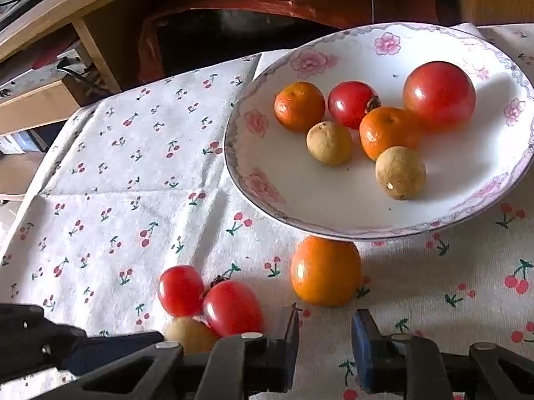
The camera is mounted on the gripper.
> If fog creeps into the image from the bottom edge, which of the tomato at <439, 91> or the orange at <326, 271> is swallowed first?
the orange
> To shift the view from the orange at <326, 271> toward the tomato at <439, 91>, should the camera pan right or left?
right
